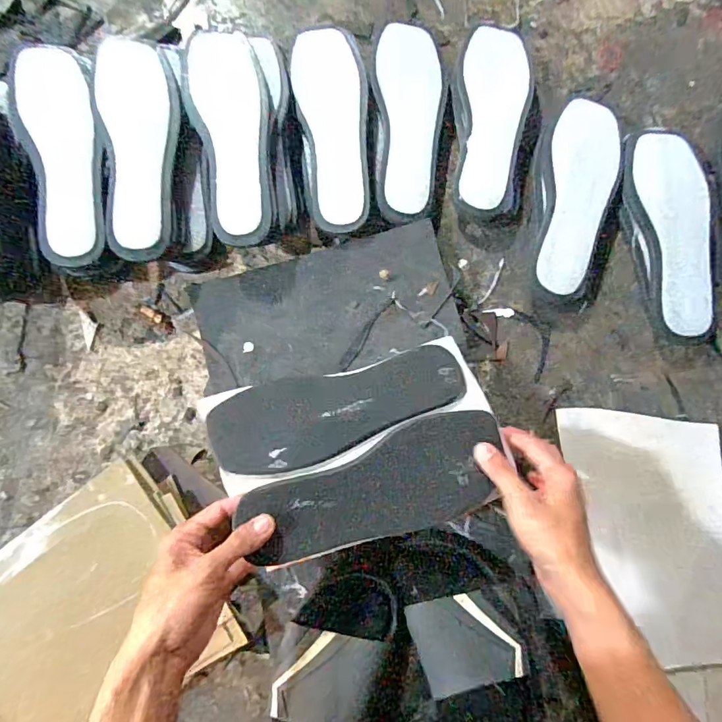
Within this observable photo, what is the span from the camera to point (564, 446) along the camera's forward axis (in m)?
0.505

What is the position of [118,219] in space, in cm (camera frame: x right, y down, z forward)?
(-26.3, -15.3, 50.2)

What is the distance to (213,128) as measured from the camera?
1.662ft

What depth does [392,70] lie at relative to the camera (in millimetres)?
549

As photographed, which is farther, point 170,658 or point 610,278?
point 610,278

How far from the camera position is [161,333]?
55.7cm

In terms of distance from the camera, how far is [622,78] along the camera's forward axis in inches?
22.76

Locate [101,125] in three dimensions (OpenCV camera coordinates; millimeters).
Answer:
(-280, -254, 500)

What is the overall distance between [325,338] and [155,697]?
0.350 metres

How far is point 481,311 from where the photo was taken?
54.2 centimetres

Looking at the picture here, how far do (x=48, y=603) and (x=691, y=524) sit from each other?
669 millimetres

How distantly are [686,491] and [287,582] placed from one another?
0.441 meters

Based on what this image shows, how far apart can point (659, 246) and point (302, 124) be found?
16.92 inches

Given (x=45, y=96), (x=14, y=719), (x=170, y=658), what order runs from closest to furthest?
(x=170, y=658), (x=14, y=719), (x=45, y=96)

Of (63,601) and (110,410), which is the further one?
(110,410)

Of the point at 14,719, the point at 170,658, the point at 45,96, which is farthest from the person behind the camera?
the point at 45,96

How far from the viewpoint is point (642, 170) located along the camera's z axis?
535 mm

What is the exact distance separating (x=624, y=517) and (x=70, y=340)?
2.140 ft

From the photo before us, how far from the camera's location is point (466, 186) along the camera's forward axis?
1.759 ft

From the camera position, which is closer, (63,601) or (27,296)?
(63,601)

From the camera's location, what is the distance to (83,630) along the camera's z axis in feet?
1.513

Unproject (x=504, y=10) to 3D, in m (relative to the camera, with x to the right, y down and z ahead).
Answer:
(0.186, -0.454, 0.599)

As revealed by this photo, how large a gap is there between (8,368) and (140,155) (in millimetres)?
285
